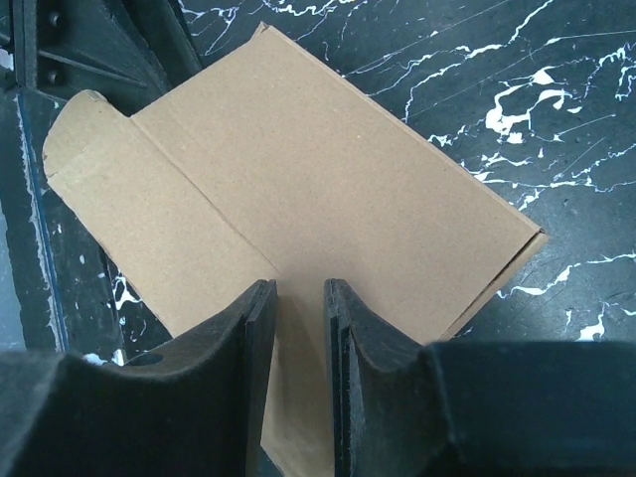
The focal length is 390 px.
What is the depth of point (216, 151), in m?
0.180
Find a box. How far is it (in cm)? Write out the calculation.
Position in the image: (263, 171)
Edge pixels: (166, 326), (371, 101)
Size in pixels = √((371 - 166)² + (326 - 101)²) = 304 px
Physical size ≈ 13.8 cm
Depth = focal length × physical size / size in pixels = 390 × 13.8 / 304 = 17.7 cm
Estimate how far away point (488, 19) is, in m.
0.218
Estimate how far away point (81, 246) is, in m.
0.346
